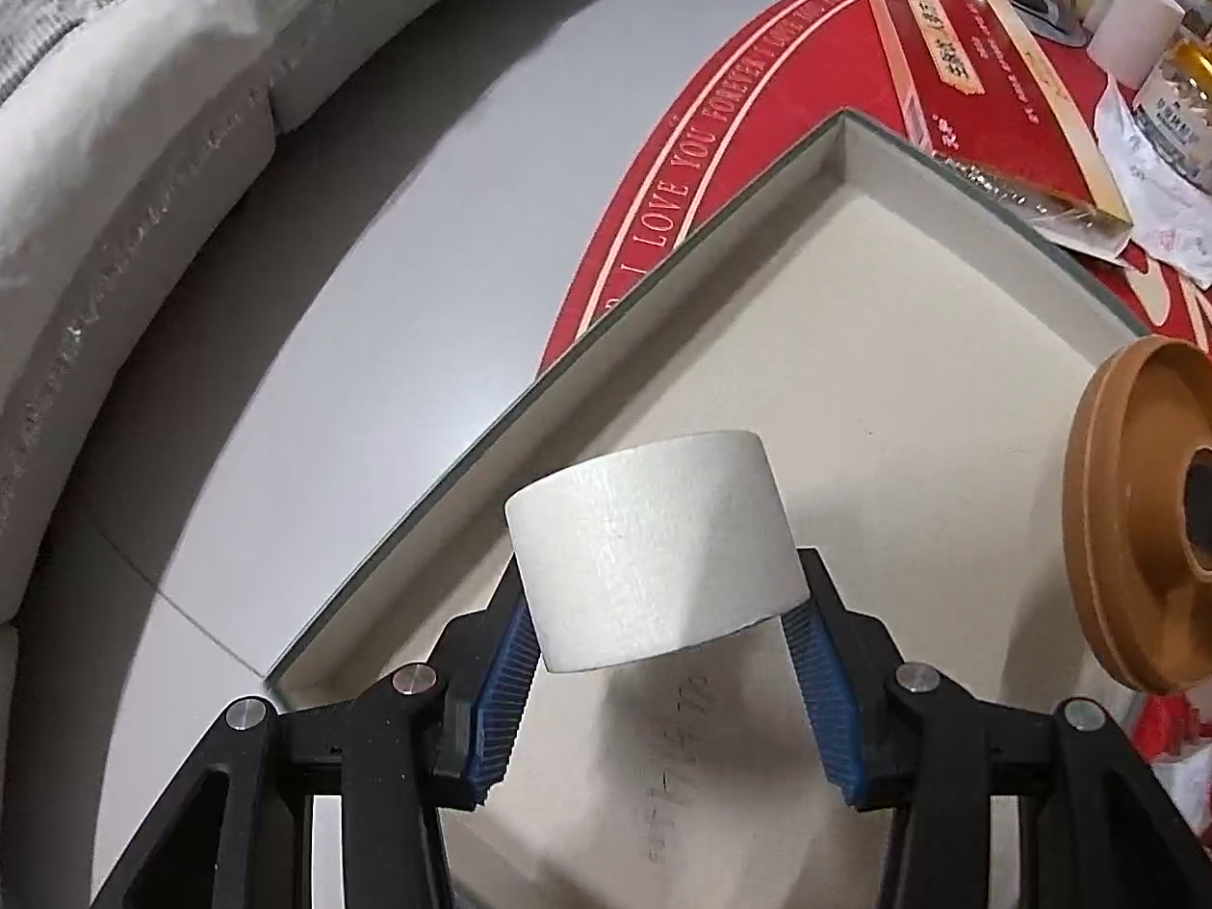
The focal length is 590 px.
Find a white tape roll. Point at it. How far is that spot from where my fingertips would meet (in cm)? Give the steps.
Where the fingertips would meet: at (663, 572), depth ≈ 13.1 cm
White tape roll: at (659, 548), depth ≈ 8.7 cm
Ahead = object depth - fingertip depth = 8.7 - 13.1 = -4.4 cm
Right of the fingertips ≈ 0.0 cm
Down from the fingertips ≈ -1.5 cm
Distance = √(ahead² + right² + down²) = √((-4.4)² + 0.0² + (-1.5)²) = 4.6 cm
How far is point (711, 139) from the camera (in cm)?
24.9
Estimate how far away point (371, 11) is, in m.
0.66
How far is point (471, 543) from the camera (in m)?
0.17
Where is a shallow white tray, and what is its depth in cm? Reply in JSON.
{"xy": [665, 839], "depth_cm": 13.7}
